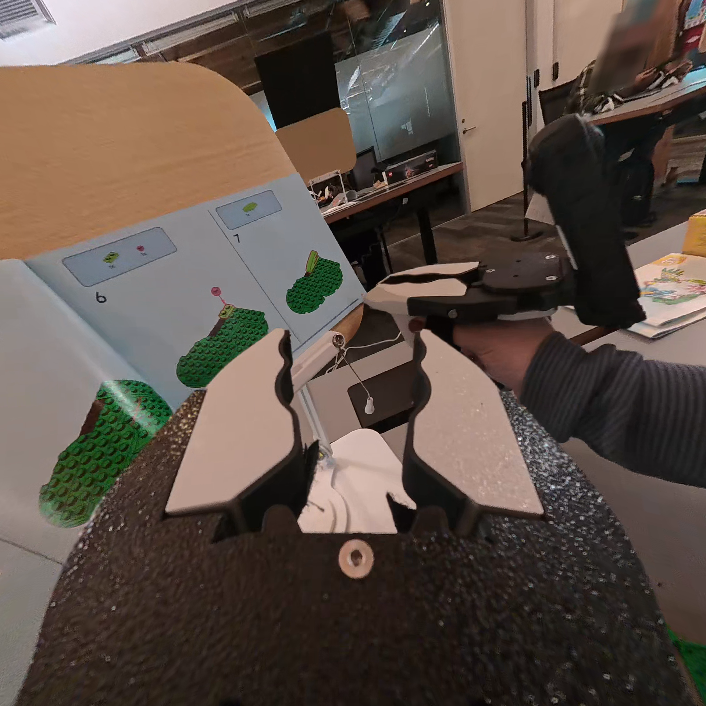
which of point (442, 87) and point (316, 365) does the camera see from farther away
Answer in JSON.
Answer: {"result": "point (442, 87)"}
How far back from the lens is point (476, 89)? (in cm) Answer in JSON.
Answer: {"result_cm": 329.8}
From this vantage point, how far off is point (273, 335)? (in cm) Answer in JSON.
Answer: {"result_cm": 11.8}
